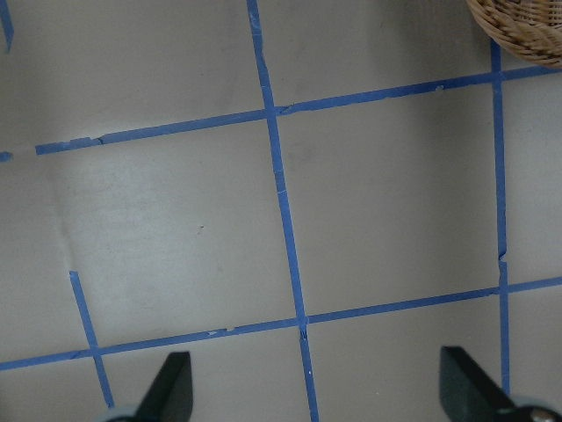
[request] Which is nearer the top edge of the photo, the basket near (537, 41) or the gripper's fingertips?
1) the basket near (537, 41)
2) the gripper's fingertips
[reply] 1
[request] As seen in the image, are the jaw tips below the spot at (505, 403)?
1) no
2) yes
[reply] 1
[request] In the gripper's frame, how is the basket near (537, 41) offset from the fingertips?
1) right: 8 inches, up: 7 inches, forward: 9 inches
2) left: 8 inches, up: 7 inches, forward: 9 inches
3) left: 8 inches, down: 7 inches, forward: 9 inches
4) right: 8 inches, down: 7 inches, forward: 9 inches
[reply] 1
